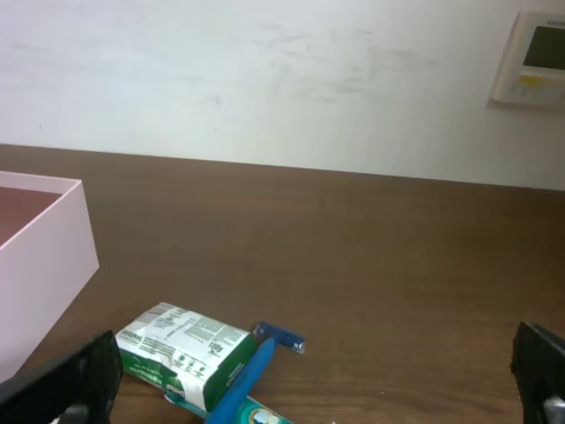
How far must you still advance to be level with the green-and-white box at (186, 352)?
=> Approximately 11.5 cm.
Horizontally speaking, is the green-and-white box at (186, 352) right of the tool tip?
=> No.
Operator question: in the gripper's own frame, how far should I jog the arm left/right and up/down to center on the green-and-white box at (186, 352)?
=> Left by 7.6 cm, then down by 11.6 cm.
